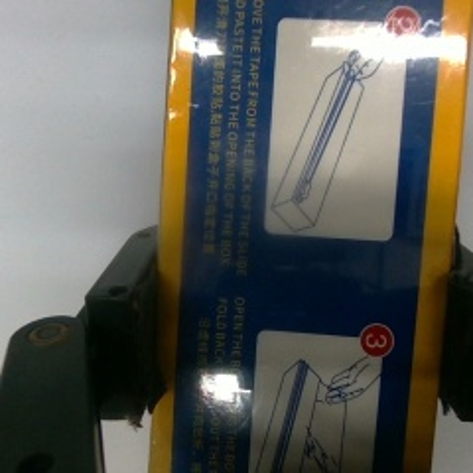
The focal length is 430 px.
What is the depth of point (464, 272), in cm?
7.8
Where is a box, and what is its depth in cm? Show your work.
Pixel: (316, 113)
Edges: (160, 227), (453, 244)
Size in the image = sqrt((453 - 160)^2 + (244 - 227)^2) = 293 px
Physical size ≈ 5.4 cm
Depth = focal length * physical size / size in the image = 430 * 5.4 / 293 = 7.9 cm
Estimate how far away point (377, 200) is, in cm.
7.8
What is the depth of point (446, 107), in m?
0.075
